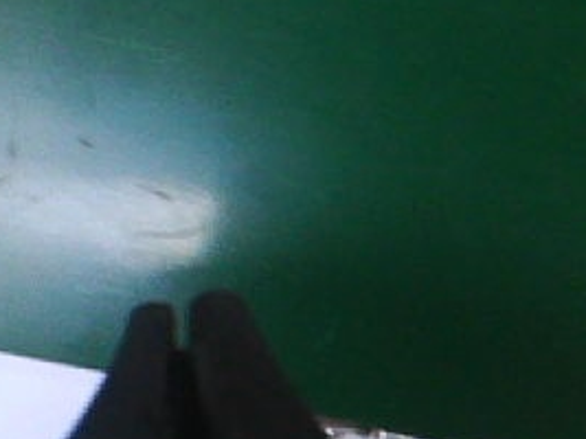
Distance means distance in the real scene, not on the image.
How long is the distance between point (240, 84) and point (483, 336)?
0.296 feet

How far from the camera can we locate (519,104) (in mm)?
289

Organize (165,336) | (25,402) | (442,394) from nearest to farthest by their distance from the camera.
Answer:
1. (165,336)
2. (442,394)
3. (25,402)

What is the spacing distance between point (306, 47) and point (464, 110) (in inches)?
1.77

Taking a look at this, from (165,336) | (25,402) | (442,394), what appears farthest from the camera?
(25,402)

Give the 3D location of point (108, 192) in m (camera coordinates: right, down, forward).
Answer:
(-0.049, -0.007, 0.285)

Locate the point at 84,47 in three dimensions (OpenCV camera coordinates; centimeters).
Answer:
(-5.7, -4.7, 28.6)

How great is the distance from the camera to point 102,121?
28.6cm

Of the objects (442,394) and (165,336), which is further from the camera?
(442,394)

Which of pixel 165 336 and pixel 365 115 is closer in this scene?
pixel 165 336

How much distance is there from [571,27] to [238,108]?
0.298ft

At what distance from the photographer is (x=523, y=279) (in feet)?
0.941

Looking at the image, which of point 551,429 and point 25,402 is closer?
point 551,429

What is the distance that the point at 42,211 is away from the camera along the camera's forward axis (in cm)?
28.4

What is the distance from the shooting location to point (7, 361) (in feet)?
1.173

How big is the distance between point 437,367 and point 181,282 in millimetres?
69

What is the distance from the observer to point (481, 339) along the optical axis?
0.937ft

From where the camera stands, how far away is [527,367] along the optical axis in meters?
0.286

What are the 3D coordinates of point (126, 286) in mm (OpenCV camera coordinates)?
(-44, 18, 284)

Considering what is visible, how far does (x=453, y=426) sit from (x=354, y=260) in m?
0.047

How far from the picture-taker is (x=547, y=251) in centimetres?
28.7

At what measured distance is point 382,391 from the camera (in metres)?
0.284
